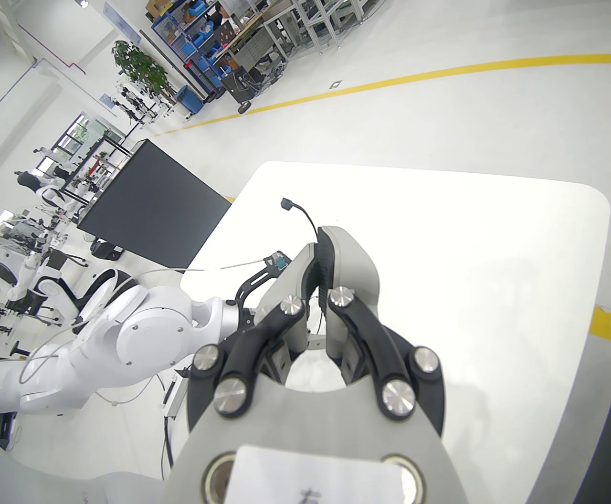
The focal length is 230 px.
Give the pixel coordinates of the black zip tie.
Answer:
[306,215]

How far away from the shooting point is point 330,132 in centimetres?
222.8

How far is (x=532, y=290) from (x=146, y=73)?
731.2 cm

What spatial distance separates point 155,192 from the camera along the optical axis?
5.521 feet

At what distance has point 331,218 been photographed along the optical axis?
60.8cm

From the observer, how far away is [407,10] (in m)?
2.729

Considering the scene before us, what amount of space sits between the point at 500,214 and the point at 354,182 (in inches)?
13.34

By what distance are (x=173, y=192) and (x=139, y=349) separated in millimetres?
1860

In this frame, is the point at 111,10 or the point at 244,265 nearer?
the point at 244,265

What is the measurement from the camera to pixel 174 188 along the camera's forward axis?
5.834 feet

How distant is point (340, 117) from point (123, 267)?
373.2cm

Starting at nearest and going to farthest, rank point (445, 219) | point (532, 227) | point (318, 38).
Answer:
1. point (532, 227)
2. point (445, 219)
3. point (318, 38)

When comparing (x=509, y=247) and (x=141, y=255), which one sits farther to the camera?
(x=141, y=255)

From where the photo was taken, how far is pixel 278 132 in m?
2.855

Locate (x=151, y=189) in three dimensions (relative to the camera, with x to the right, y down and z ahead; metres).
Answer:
(-1.210, -0.373, 1.664)

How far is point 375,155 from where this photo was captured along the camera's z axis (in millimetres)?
1734

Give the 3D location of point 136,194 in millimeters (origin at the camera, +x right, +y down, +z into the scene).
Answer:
(-1286, -322, 1598)

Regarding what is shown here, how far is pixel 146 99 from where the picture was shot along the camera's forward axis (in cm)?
585.9
